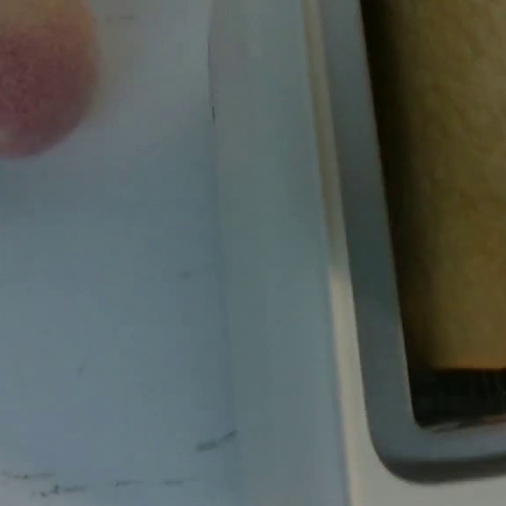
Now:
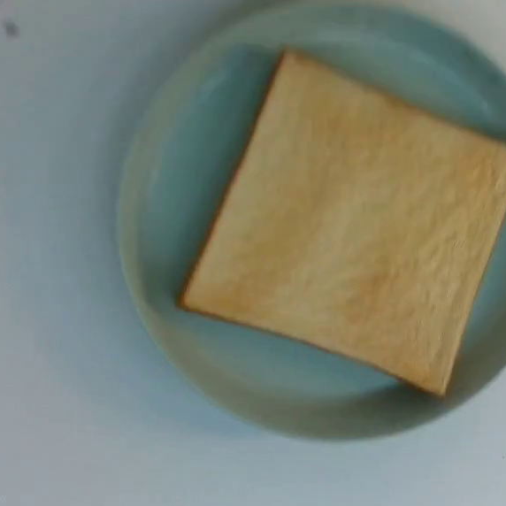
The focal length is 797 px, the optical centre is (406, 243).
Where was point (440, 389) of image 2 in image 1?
out of view
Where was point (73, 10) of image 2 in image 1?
out of view
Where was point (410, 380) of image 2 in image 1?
out of view
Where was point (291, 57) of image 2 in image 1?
out of view
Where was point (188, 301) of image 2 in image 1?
out of view
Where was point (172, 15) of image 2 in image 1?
out of view
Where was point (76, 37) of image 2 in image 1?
out of view
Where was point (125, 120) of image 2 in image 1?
out of view
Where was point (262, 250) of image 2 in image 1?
out of view
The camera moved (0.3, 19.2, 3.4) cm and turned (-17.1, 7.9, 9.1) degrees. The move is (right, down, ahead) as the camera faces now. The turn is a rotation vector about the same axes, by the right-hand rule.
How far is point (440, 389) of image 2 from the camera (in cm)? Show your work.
In image 1: out of view, so can't triangulate
Estimated depth ~ 32.5 cm
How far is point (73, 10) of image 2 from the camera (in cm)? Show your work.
In image 1: out of view, so can't triangulate
Estimated depth ~ 29.7 cm
